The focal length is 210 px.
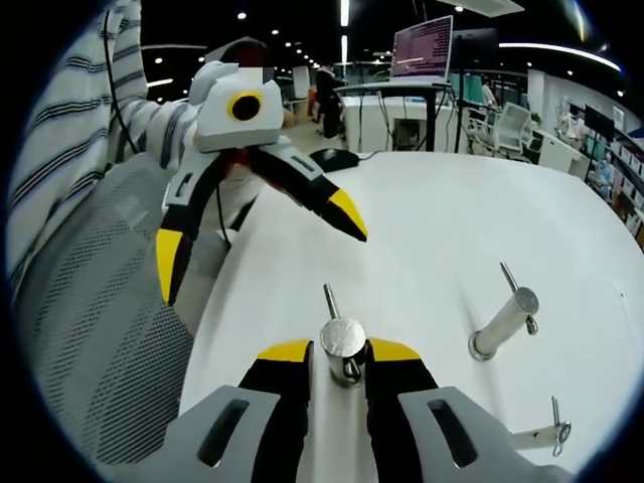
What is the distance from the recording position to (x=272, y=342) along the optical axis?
150 millimetres

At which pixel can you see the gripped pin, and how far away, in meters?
(343, 347), 0.084 meters

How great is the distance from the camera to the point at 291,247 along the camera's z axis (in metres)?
0.232

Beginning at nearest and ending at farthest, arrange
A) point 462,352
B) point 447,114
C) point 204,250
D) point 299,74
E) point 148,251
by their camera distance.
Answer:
1. point 462,352
2. point 148,251
3. point 204,250
4. point 447,114
5. point 299,74

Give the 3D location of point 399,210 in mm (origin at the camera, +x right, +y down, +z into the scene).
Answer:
(88, -46, 263)

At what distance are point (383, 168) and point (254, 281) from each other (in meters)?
0.304

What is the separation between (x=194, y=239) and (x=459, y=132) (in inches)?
76.83

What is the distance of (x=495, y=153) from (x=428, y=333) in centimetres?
258.1

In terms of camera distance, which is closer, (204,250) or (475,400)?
(475,400)

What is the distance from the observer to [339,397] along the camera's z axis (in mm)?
114

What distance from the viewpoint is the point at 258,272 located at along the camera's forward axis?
20.8 cm

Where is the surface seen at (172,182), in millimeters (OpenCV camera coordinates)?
(-127, -51, 130)

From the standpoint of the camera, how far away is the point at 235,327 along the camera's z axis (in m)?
0.161

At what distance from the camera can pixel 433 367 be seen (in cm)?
12.0

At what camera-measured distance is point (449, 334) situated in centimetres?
13.6

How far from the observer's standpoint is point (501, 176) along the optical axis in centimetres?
33.4

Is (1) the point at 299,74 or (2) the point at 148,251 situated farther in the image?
(1) the point at 299,74

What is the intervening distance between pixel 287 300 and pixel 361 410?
0.360ft
